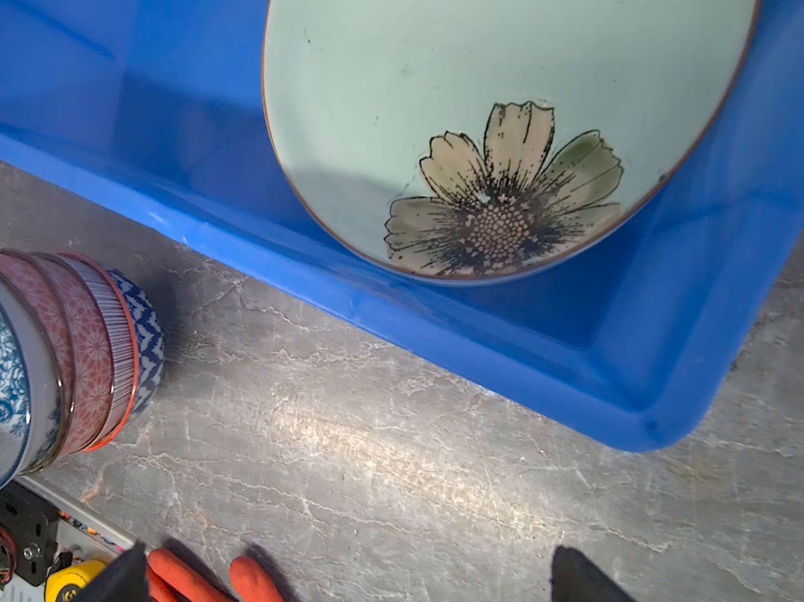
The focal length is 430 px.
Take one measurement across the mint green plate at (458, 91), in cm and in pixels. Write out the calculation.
True size ≈ 18.3 cm
Opposite edges: (267, 122), (710, 122)
Size in pixels = 710 - 267 = 443 px
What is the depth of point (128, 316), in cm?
24.8
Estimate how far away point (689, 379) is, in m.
0.121
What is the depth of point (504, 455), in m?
0.234
